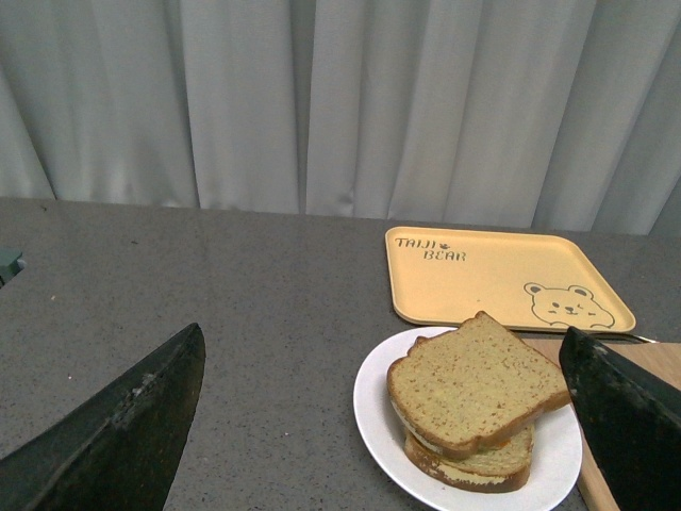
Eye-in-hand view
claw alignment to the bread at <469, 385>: Right: 10.1 cm, down: 20.5 cm
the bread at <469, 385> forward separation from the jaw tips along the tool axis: 18.1 cm
